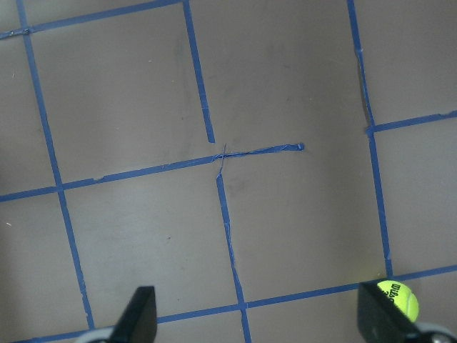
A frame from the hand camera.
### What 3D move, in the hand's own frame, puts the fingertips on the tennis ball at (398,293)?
Right: 9.0 in, down: 5.9 in and forward: 12.1 in

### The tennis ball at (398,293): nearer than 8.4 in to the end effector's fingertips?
No

